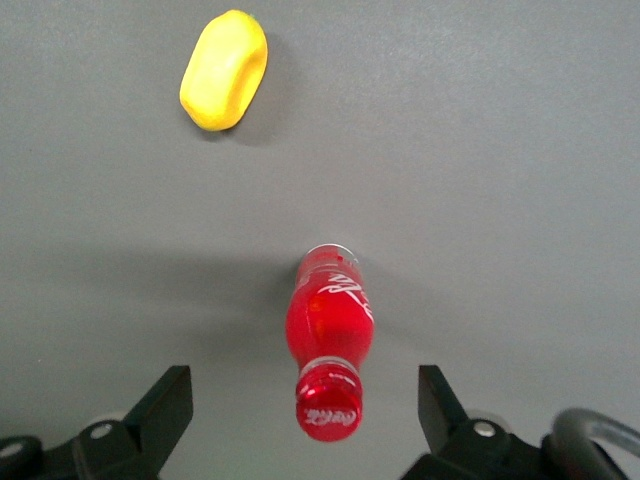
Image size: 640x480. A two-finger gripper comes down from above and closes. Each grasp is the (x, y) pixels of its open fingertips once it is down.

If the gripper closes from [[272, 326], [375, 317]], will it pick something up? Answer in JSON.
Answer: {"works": false, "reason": "slips"}

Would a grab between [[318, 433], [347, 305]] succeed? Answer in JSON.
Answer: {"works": true}

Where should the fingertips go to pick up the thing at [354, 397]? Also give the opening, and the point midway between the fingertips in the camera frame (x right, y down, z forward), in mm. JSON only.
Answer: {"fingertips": [[275, 374], [379, 368]], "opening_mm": 48, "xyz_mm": [1, 61, 178]}

